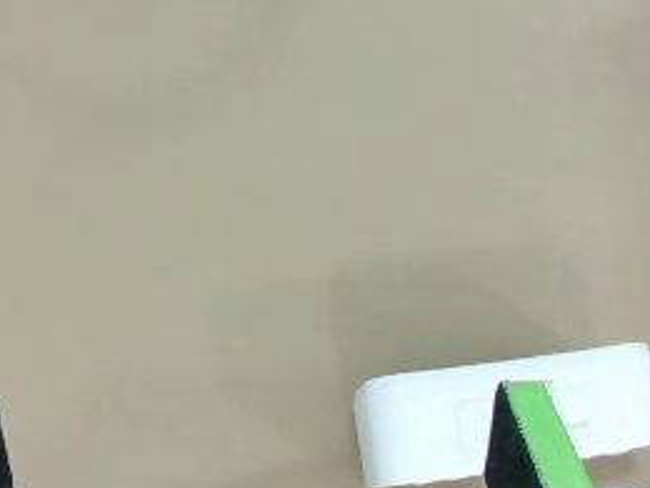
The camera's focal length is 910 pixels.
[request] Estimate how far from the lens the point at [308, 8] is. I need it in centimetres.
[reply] 52.8 cm
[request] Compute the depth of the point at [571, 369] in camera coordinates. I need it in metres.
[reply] 0.396 m
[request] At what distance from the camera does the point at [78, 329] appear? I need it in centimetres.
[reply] 45.7 cm
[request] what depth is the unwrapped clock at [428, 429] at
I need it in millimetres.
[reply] 383 mm
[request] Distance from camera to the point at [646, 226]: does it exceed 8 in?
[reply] Yes
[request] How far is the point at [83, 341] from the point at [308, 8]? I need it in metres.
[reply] 0.233 m
